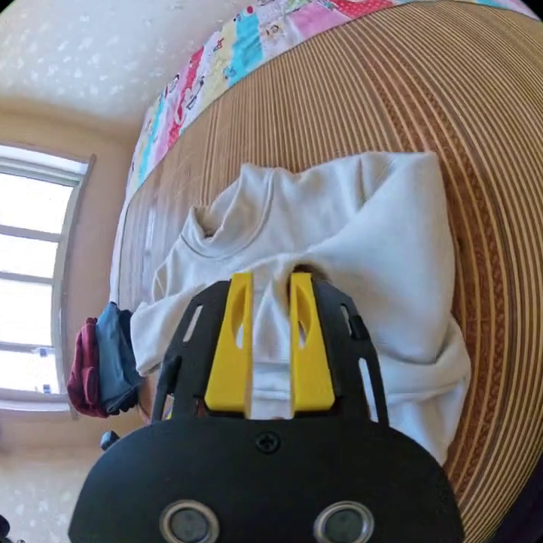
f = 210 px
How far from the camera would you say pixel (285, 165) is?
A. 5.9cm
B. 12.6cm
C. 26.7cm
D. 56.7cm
C
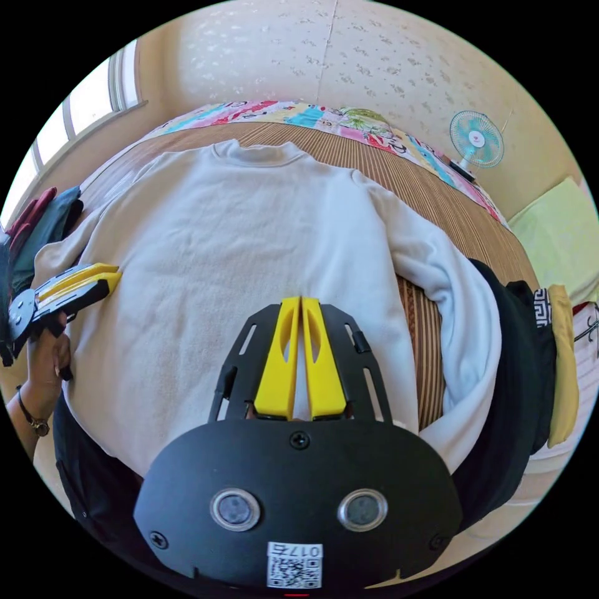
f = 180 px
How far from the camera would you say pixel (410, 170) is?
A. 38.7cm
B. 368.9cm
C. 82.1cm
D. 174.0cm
A
